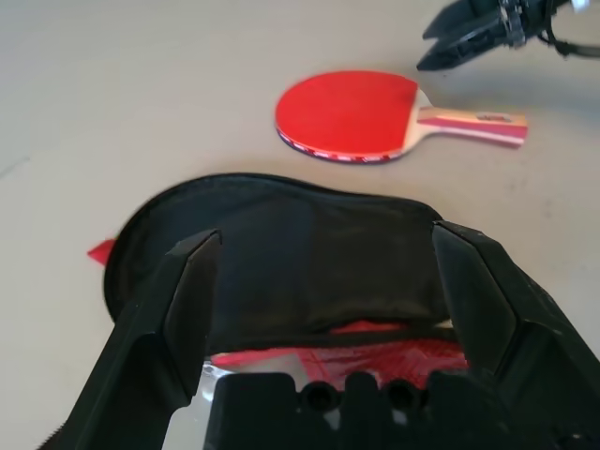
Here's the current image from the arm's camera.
Query: Relative to the spot at pixel (480, 310), how far back does the spot at pixel (423, 110) sit?
Result: 299 mm.
Query: i need the depth for the spot at pixel (403, 124)
Result: 384 mm.
Query: What's the as-the-crow-flies distance from the spot at pixel (403, 124) to the spot at pixel (558, 164)?
Result: 150 mm.
Query: What distance is the spot at pixel (191, 89) from the camera at?
Result: 468 mm.
Query: The spot at pixel (442, 50) is how far from the camera?
Result: 401 mm.
Query: Estimate the camera's range to the spot at pixel (197, 276).
Result: 101 mm.
Query: What's the distance to the spot at pixel (558, 164) from the camera position?
Result: 351 mm.
Query: Not the pixel distance, the real one: how far is the spot at pixel (423, 110) from the spot at pixel (191, 89)?
Result: 283 mm.
